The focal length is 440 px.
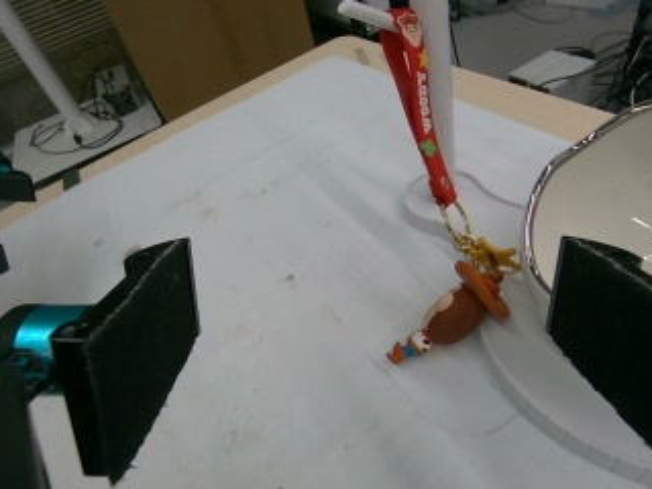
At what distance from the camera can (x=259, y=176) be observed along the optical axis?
1.393 feet

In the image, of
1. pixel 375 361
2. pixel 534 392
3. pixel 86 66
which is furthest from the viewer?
pixel 86 66

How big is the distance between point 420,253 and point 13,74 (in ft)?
9.539

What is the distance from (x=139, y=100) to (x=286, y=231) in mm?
2035

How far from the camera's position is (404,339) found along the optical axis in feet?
0.867

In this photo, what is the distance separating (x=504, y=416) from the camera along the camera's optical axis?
0.220 metres

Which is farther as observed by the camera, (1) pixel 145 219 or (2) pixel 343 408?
(1) pixel 145 219

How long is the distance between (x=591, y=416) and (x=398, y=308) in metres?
0.117

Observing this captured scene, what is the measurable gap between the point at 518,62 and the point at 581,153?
1.729m

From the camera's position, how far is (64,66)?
226.5 centimetres

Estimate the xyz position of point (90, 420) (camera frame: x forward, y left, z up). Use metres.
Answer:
(0.065, 0.035, -0.026)

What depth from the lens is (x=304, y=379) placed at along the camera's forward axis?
26.1 centimetres

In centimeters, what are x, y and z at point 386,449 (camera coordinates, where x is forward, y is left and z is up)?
(22.3, -3.0, -10.3)

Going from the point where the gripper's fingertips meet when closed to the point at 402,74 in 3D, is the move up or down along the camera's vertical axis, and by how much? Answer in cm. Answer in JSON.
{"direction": "up", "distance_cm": 9.8}

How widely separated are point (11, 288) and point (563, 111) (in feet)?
1.737

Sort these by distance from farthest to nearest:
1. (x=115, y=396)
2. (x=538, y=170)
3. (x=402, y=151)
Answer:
(x=402, y=151) > (x=538, y=170) > (x=115, y=396)

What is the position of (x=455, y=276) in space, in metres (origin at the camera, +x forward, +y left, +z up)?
(0.288, -0.084, -0.020)

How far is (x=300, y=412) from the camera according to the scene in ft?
0.813

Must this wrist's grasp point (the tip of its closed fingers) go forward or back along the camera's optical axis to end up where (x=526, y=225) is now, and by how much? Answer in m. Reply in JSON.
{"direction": "forward", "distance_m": 0.093}

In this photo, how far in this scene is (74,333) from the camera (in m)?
0.065

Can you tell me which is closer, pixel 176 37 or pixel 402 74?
pixel 402 74

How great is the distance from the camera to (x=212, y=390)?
0.889 feet

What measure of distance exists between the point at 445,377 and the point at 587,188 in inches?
4.79

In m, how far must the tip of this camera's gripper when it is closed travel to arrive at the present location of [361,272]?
0.197

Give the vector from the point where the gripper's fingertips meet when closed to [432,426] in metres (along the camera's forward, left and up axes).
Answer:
(0.112, -0.046, -0.086)

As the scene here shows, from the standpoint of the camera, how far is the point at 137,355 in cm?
7.5

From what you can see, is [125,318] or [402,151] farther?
[402,151]
